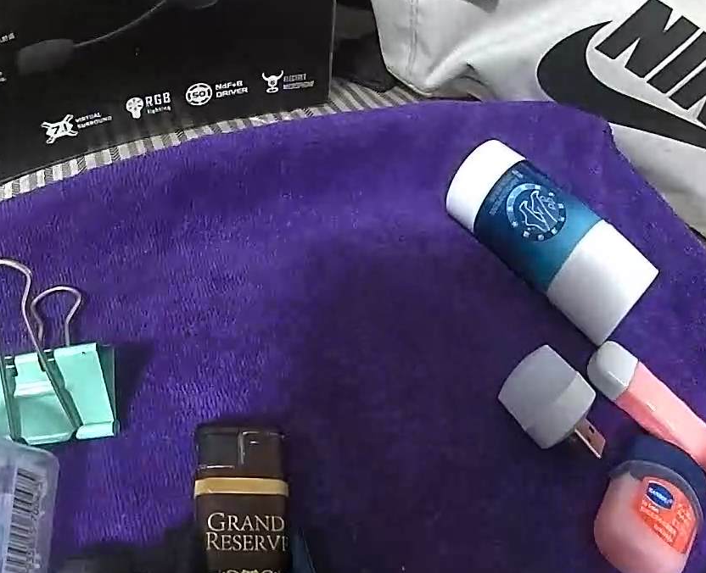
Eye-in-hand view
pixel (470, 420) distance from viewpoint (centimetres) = 14.8
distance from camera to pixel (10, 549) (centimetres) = 8.8
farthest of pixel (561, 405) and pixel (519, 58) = pixel (519, 58)
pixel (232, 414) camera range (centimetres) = 13.8
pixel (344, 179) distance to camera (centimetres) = 18.8
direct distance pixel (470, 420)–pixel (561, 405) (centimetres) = 2.8
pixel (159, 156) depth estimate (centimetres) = 15.8
